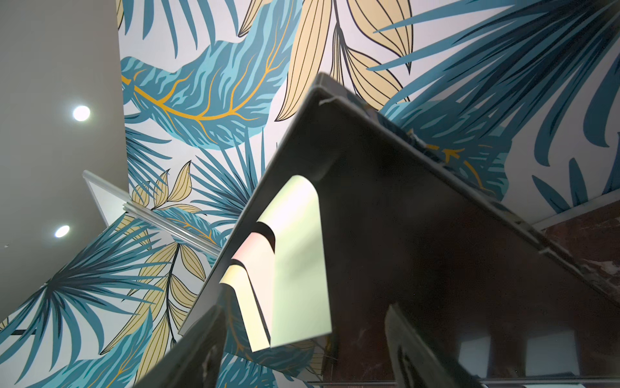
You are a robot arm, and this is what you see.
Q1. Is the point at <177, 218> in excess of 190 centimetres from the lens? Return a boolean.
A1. false

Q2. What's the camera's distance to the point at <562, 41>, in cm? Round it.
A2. 30 centimetres

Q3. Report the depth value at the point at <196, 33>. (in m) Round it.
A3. 0.42 metres

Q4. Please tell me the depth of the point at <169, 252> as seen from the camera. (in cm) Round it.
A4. 83 centimetres

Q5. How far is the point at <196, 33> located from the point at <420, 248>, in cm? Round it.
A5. 52 centimetres

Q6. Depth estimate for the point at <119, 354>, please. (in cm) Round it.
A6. 63 centimetres

